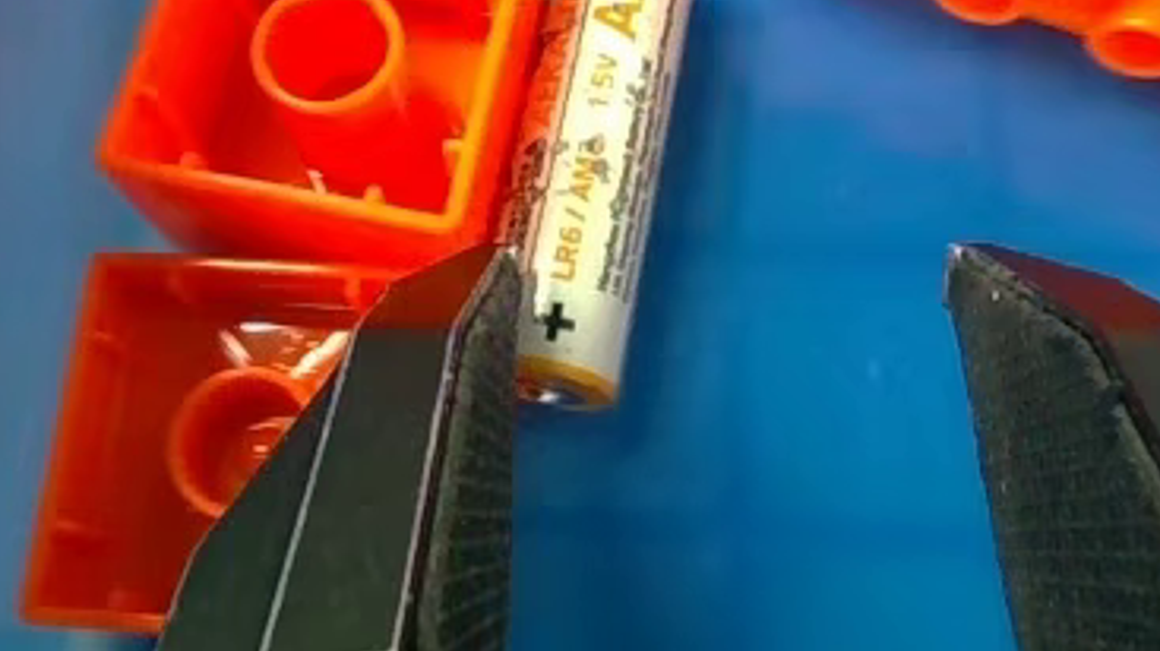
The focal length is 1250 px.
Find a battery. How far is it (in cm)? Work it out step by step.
Pixel: (595, 137)
Opposite edges: (523, 139), (659, 165)
Span in pixels = √((659 - 523)² + (165 - 139)²) = 138 px
Actual span ≈ 1.3 cm
Depth = focal length · actual span / span in pixels = 1250 · 1.3 / 138 = 11.8 cm
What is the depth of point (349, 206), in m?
0.102
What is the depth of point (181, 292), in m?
0.109
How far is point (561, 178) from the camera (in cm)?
11.4
